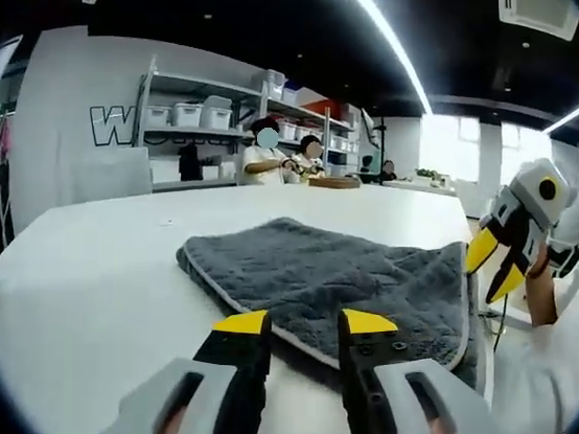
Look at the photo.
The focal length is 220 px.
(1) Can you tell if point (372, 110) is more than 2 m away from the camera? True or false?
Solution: true
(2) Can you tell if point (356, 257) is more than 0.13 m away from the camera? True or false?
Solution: true
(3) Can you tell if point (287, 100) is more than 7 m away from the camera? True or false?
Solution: false
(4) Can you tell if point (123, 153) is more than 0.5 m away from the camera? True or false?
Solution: true
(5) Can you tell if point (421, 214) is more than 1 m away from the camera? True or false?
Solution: false
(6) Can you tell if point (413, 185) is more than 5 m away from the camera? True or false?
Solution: false
